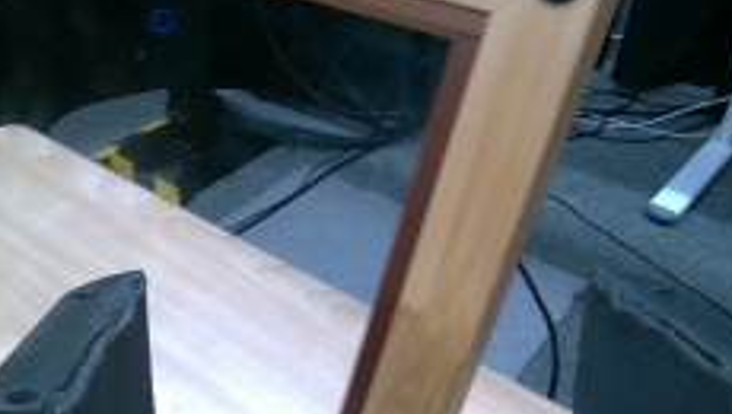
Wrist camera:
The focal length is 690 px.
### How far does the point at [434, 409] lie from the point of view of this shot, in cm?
14.7 centimeters.

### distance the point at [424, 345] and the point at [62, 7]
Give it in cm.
15.0 centimeters.

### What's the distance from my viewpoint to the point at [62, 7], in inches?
8.1 inches.

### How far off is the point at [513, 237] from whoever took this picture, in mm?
136 millimeters.

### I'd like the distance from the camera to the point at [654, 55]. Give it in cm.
194.8 centimeters.

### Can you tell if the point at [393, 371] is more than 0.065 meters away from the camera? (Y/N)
Y.

